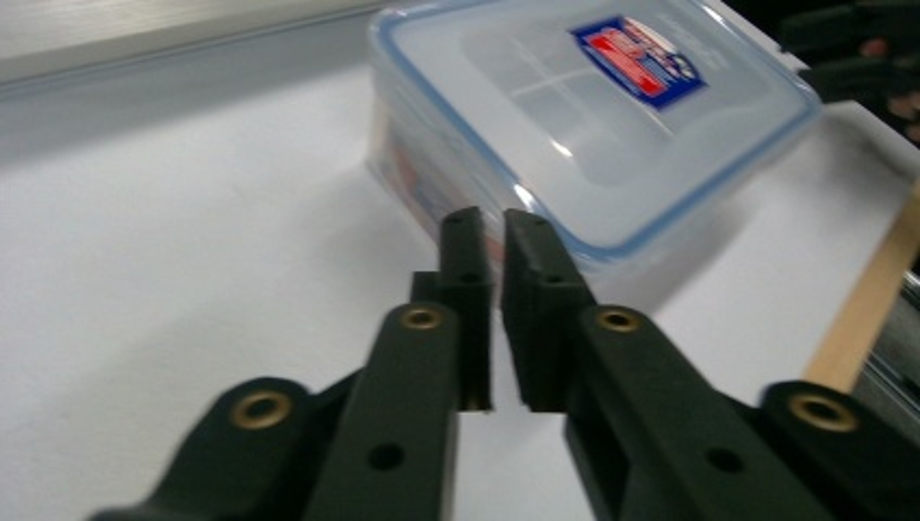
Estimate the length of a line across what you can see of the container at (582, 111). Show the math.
Actual span ≈ 18.5 cm
Edge pixels: (376, 134), (795, 134)
Span in pixels = 795 − 376 = 419 px
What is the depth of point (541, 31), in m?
0.191
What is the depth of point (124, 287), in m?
0.158
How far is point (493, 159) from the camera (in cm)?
15.2
